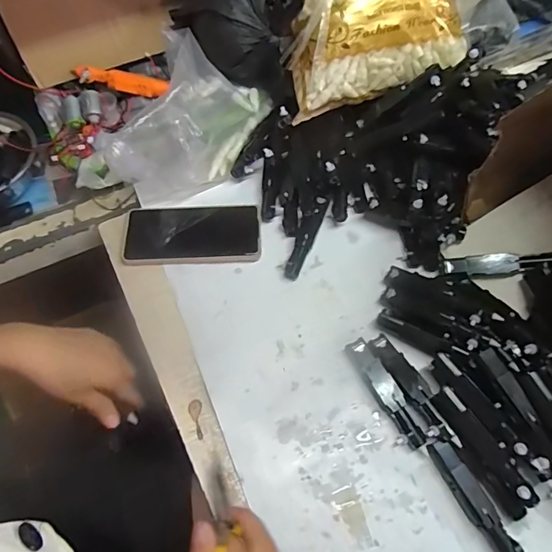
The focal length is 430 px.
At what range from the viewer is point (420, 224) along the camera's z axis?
1.628 feet

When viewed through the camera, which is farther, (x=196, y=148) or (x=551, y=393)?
(x=196, y=148)

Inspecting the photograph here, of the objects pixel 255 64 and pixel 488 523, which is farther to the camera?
pixel 255 64

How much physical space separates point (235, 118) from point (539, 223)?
0.391m

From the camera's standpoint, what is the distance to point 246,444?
42.7cm

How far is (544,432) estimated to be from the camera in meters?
0.388

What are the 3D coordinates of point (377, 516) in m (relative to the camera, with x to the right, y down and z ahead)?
(0.096, 0.225, 0.400)

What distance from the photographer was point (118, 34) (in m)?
0.553

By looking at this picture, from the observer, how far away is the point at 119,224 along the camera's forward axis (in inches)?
21.40

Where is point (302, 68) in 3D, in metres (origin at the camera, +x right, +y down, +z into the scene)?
(0.034, -0.258, 0.529)

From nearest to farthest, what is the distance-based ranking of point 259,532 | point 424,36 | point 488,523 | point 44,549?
1. point 44,549
2. point 259,532
3. point 488,523
4. point 424,36

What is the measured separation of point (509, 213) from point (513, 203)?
12 millimetres

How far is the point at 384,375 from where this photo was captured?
0.437 m

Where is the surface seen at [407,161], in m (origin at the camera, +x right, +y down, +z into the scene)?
(0.165, -0.143, 0.531)

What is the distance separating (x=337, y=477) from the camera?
1.361ft

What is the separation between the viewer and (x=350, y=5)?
1.604 ft

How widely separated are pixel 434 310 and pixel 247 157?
0.297 metres

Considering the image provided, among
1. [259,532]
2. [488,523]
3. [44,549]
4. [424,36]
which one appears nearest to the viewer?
[44,549]

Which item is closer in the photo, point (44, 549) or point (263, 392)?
point (44, 549)

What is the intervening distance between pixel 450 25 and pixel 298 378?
457mm

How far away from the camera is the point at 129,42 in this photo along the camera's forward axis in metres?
0.559

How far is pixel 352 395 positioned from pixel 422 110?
1.163ft

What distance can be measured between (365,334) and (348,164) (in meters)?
0.224
